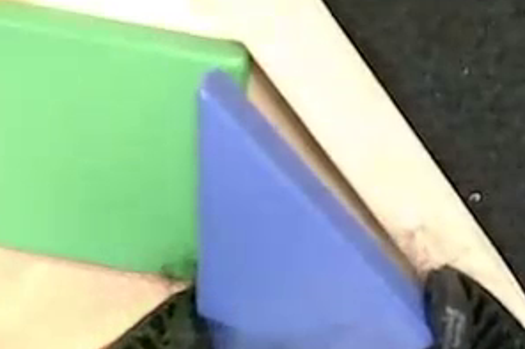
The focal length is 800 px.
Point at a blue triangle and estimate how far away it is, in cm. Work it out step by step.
Position in the image: (291, 287)
Endpoints: (197, 268), (402, 264)
Size in the image = sqrt((402 - 197)^2 + (268 - 264)^2) = 205 px
Actual size: about 3.1 cm
Depth = focal length * actual size / size in the image = 800 * 3.1 / 205 = 12.1 cm
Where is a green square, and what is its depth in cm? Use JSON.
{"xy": [78, 144], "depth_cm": 12.3}
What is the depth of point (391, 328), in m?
0.12
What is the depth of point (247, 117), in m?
0.12
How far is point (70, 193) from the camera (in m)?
0.13
